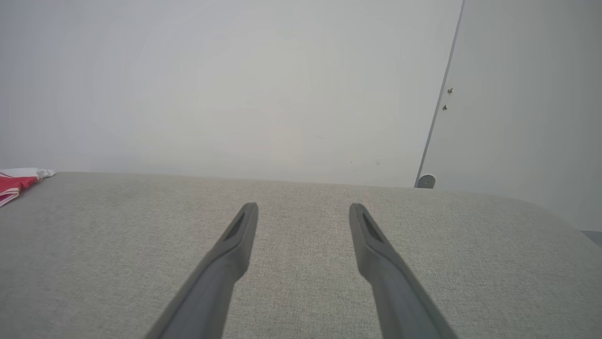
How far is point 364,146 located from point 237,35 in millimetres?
344

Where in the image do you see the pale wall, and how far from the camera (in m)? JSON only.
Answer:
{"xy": [235, 84], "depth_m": 0.482}

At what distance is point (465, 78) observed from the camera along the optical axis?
1.548 feet

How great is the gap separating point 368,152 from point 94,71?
2.042 ft

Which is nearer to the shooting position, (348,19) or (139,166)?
(348,19)

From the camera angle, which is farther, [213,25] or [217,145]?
[217,145]

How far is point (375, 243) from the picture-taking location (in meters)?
0.082

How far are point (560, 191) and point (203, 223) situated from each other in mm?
838

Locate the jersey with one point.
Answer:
[14, 183]

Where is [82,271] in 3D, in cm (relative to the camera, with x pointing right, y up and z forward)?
(-23.8, -11.2, 24.5)

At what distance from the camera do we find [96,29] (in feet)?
1.470

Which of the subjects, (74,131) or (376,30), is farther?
(74,131)

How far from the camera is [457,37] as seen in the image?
1.413 feet

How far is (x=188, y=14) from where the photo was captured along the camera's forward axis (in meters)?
0.429

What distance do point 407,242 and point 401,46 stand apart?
0.358m

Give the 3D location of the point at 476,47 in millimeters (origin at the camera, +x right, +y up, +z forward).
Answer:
(344, 236, 441)

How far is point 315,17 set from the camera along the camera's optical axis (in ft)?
1.370

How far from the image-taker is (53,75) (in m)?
0.495

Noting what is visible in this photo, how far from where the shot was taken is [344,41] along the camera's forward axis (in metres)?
0.432
